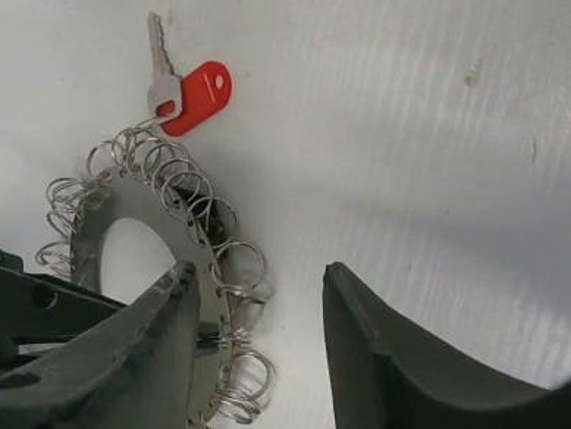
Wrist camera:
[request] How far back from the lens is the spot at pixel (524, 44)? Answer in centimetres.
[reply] 17.1
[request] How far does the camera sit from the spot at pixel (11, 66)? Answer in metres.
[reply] 0.353
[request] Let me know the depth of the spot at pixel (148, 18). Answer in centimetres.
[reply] 26.9
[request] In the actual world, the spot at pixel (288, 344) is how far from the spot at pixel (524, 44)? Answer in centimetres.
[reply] 14.6
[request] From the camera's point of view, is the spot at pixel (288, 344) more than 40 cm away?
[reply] No
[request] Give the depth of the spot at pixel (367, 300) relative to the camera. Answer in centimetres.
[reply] 11.5
